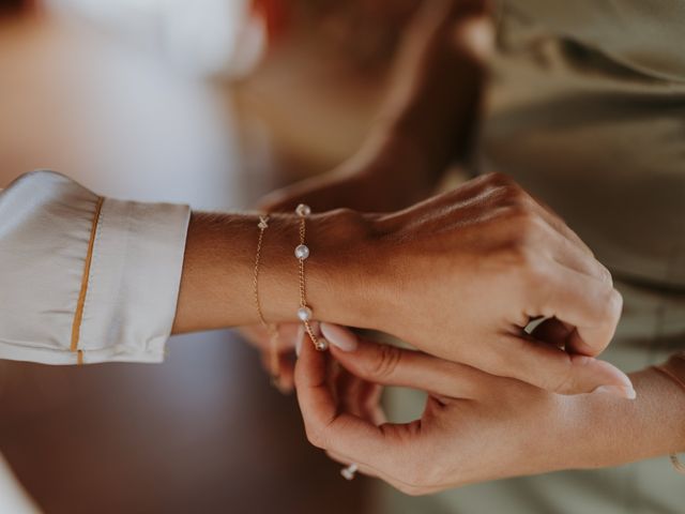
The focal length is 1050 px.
What distance is the pearl bracelet near (x=303, y=288) from the camera at? In millimetres, please.
429 millimetres.

